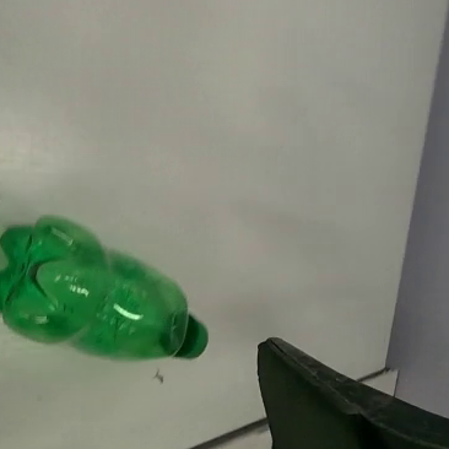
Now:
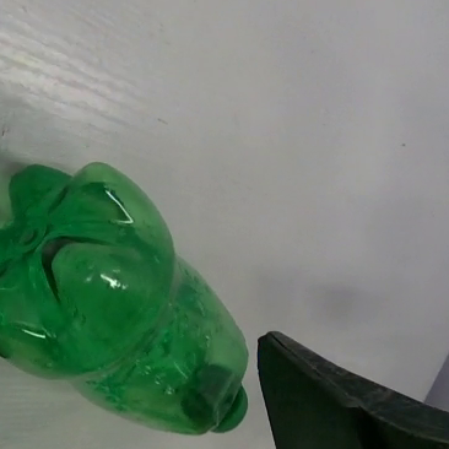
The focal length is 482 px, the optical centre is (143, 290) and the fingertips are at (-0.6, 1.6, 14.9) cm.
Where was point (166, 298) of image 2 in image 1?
[111, 280]
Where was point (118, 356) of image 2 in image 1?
[91, 314]
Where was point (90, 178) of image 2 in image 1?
[42, 225]
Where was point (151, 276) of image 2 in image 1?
[98, 270]
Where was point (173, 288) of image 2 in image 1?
[110, 270]
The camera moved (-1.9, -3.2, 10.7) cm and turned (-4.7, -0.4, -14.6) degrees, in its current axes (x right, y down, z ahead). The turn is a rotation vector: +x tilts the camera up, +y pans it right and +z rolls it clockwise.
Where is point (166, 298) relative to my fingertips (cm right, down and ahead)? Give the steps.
In image 1: (111, 280)
Lens distortion: small
Corrected for the turn = (111, 280) rotated by (4.7, 0.4, 14.6) degrees = (123, 233)
Shift in y = 233 - 298 = -65 px
Pixels from centre = 233 - 290 = -57 px
Depth = (focal length * move down - pixels from centre * move ahead) / shift = (482 * (-3.2) - (-57) * 10.7) / (-65) = (-1542.4 - (-609.9)) / (-65) = -932.5 / (-65) = 14.3 cm
Right of the camera = (x - centre x) * depth / focal length = (166 - 143) * 14.3 / 482 = 0.7 cm
Down from the camera = (y - centre y) * depth / focal length = (298 - 290) * 14.3 / 482 = 0.2 cm
Offset = (right, down, depth) - fingertips = (0.7, 0.2, 14.3) - (-0.6, 1.6, 14.9) = (1.3, -1.4, -0.6) cm
Would the fingertips close on that exact spot? maybe
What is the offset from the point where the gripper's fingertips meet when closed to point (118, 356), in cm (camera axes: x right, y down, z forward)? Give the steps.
In image 1: (91, 314)
Lens distortion: small
Corrected for the turn = (91, 314) rotated by (4.7, 0.4, 14.6) degrees = (95, 261)
Shift in y = 261 - 356 = -95 px
Pixels from centre = 261 - 290 = -29 px
Depth = (focal length * move down - pixels from centre * move ahead) / shift = (482 * (-3.2) - (-29) * 10.7) / (-95) = (-1542.4 - (-310.3)) / (-95) = -1232.1 / (-95) = 13.0 cm
Right of the camera = (x - centre x) * depth / focal length = (118 - 143) * 13.0 / 482 = -0.7 cm
Down from the camera = (y - centre y) * depth / focal length = (356 - 290) * 13.0 / 482 = 1.8 cm
Offset = (right, down, depth) - fingertips = (-0.7, 1.8, 13.0) - (-0.6, 1.6, 14.9) = (-0.1, 0.2, -1.9) cm
Would the fingertips close on that exact spot? maybe
